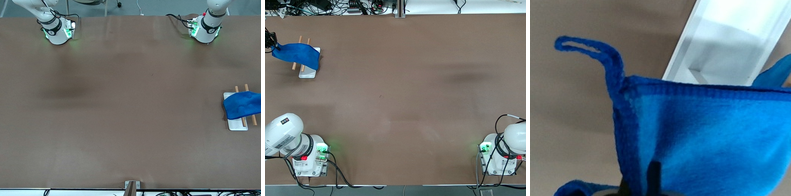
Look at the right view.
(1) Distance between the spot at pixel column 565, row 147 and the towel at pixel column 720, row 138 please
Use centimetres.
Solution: It's about 22.1 cm.
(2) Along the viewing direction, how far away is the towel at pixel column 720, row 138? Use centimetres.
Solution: Its depth is about 16.9 cm.
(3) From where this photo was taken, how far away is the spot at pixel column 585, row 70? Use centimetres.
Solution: Depth: 29.4 cm.
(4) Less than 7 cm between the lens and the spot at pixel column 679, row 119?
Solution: no
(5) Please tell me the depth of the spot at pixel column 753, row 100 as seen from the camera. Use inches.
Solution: It's 6.5 in away.
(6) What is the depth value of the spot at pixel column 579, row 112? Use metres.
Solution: The spot at pixel column 579, row 112 sits about 0.318 m away.
